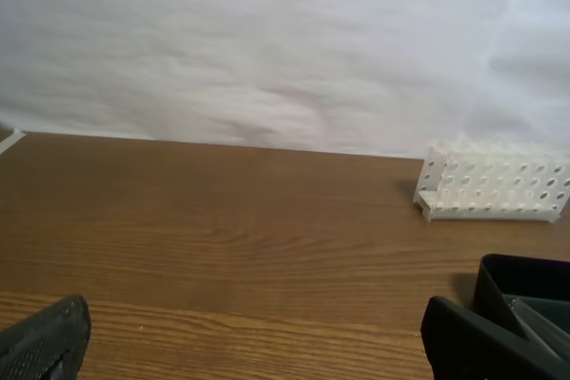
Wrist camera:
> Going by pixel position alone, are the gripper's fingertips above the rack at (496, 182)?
No.
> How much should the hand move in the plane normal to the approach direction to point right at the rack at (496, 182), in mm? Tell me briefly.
It's 282 mm right and 105 mm down.
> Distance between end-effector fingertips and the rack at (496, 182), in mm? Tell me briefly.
I'd put it at 448 mm.
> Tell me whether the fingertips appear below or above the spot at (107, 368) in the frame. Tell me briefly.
In the frame, the fingertips are above the spot at (107, 368).
